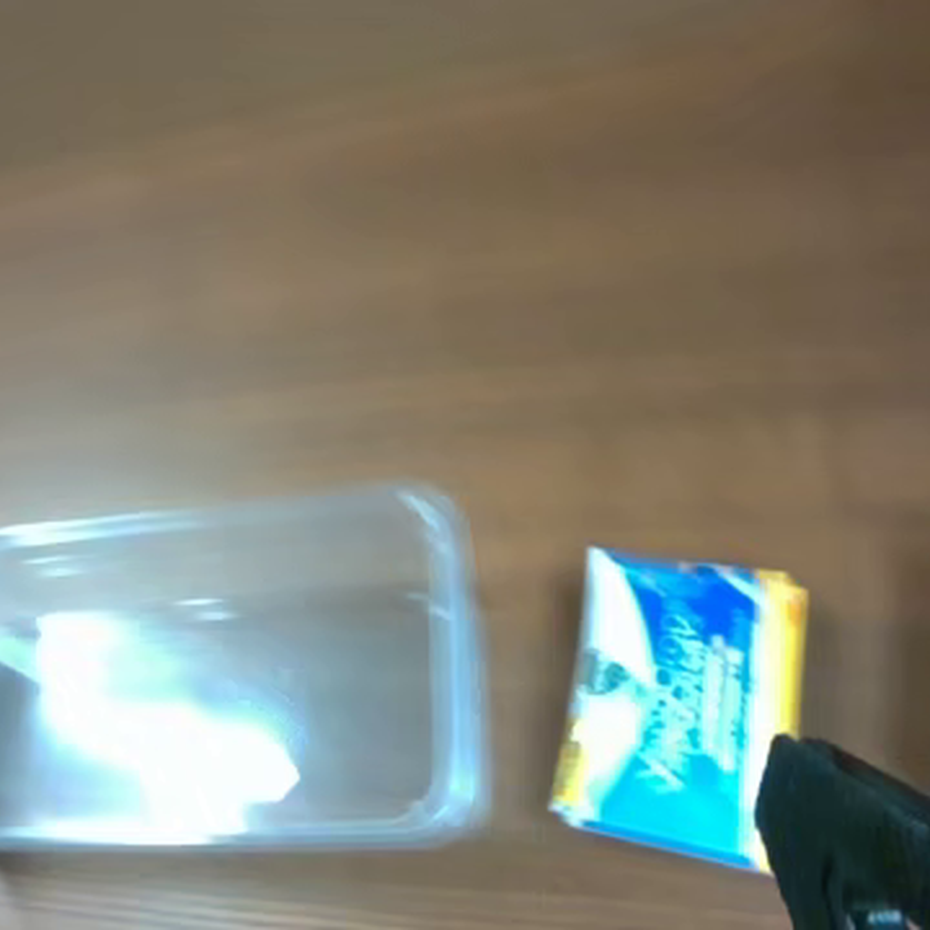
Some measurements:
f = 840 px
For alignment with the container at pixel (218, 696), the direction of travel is left.
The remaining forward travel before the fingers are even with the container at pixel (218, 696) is 0.267 metres.
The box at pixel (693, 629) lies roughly 0.286 metres from the fingertips.
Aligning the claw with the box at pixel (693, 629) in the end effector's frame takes 0.129 metres right and 0.136 metres down.
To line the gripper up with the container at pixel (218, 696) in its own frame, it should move 0.084 metres left and 0.215 metres down.
